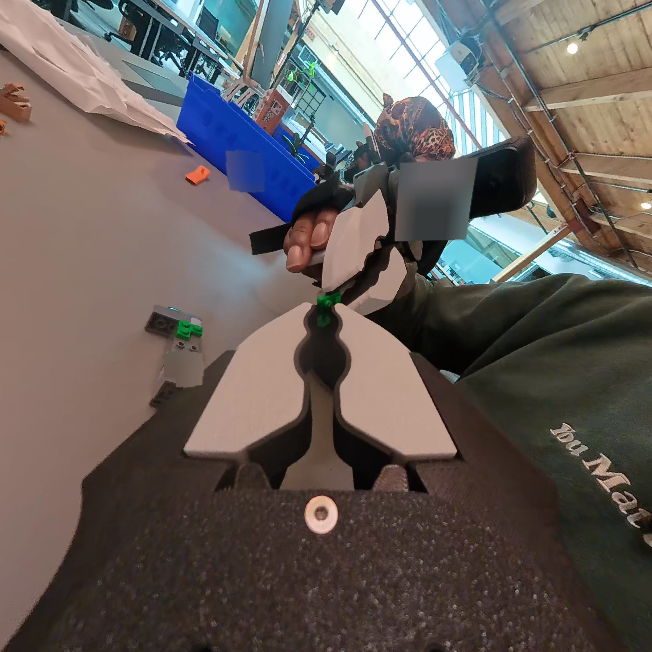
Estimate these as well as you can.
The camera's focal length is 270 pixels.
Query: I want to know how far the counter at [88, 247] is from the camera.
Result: 20.4 cm
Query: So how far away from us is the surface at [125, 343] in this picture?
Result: 17.4 cm
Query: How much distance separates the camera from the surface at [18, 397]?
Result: 12.4 cm
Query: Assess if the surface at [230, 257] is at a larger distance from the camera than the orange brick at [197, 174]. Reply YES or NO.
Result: NO
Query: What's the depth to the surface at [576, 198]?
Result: 446.8 cm
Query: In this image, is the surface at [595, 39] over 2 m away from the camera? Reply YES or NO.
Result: YES
